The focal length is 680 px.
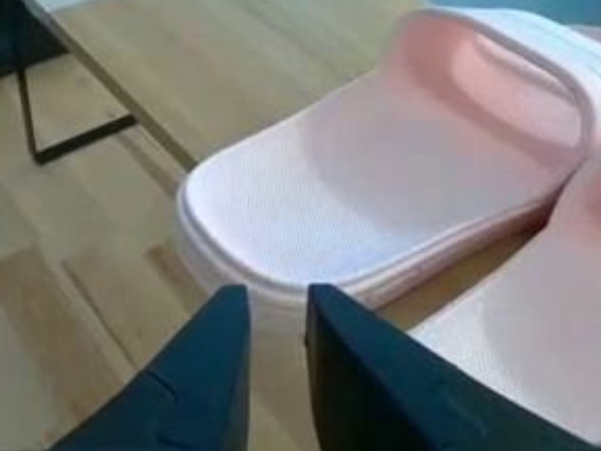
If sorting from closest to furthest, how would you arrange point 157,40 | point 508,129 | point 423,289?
point 423,289 < point 508,129 < point 157,40

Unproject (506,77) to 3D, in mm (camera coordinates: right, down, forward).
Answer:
(82, -60, 283)

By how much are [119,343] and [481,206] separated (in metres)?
0.229

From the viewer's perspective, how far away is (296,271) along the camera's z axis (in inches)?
8.36

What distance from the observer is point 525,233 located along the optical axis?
0.832ft

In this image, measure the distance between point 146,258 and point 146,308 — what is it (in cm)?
3.8

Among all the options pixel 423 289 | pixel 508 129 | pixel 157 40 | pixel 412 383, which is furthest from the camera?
pixel 157 40

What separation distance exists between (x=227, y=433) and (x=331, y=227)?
0.168m

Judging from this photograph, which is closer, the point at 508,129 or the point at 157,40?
the point at 508,129

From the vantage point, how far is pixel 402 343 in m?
0.085

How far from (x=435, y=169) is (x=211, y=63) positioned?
0.428 feet

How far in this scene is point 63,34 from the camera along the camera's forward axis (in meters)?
0.330

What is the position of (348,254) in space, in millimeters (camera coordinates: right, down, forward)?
(15, 9, 222)

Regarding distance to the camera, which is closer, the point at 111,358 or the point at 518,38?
the point at 518,38

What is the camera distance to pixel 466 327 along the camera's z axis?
0.211 metres

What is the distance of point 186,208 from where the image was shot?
221 millimetres

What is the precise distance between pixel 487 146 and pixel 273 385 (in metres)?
0.187

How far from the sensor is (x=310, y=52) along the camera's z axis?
1.134 ft

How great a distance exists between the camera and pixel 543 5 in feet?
7.960

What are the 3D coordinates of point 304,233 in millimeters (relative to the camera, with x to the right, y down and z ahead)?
(1, 3, 226)

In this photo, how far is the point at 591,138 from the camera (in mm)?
236

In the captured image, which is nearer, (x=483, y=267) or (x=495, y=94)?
(x=483, y=267)

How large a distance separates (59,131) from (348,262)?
1.125 feet
